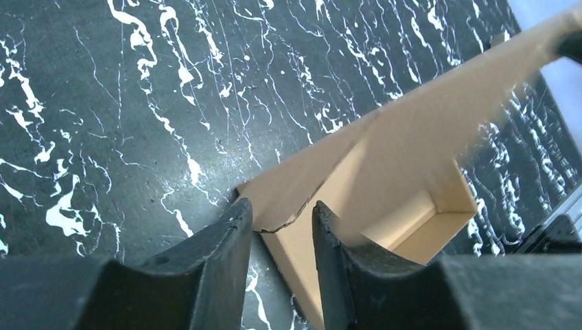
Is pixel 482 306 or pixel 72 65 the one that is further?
pixel 72 65

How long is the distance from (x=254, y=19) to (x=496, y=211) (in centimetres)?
49.0

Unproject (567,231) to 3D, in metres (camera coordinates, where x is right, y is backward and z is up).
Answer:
(0.514, -0.535, -0.116)

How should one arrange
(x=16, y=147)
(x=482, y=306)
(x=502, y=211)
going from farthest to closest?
(x=502, y=211)
(x=16, y=147)
(x=482, y=306)

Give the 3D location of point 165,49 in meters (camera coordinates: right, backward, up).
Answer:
(-0.136, -0.333, 0.133)

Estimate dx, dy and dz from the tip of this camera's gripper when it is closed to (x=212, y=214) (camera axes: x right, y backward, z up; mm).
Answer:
(-78, -175, -34)

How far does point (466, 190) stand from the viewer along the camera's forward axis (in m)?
0.397

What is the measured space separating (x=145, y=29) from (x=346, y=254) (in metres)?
0.353

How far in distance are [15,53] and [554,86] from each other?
0.891 m

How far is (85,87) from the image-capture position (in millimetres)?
297

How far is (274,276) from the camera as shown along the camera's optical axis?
0.339 metres

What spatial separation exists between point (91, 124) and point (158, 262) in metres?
0.285

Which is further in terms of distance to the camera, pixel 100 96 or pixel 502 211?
pixel 502 211

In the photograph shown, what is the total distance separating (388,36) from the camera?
0.467 meters

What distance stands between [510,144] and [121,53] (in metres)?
0.636

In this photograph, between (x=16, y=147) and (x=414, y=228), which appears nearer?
(x=16, y=147)

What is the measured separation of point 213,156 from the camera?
0.335 meters

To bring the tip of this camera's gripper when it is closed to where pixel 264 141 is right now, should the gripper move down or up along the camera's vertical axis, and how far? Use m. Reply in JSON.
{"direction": "up", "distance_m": 0.049}

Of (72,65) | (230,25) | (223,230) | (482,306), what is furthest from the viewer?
(230,25)

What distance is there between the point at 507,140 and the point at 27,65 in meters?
0.703

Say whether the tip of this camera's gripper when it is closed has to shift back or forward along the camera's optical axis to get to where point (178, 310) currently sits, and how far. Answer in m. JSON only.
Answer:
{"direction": "back", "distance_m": 0.095}

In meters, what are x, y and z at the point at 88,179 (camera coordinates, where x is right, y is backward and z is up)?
(-0.192, -0.286, -0.011)

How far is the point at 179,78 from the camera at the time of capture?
13.17 inches

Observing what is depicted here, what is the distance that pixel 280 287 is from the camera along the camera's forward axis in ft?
1.113

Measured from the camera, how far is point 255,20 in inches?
15.04

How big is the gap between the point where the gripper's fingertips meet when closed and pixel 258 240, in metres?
0.201

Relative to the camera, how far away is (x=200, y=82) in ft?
1.123
